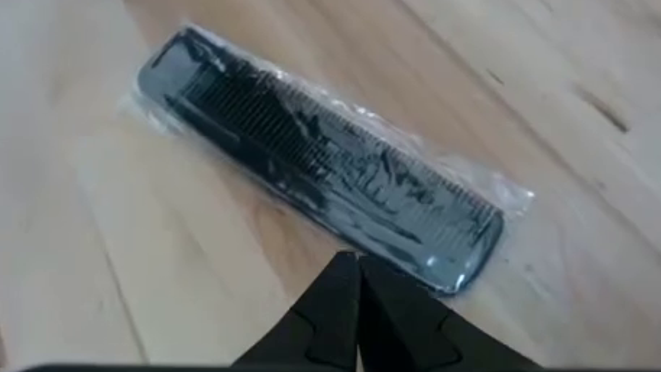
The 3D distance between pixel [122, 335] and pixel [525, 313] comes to 0.109 m.
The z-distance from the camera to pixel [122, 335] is 0.133 m.
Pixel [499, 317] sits 0.111 m from the camera.
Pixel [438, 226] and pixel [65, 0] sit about 0.176 m from each other.
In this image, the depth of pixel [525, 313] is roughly 0.110 m.
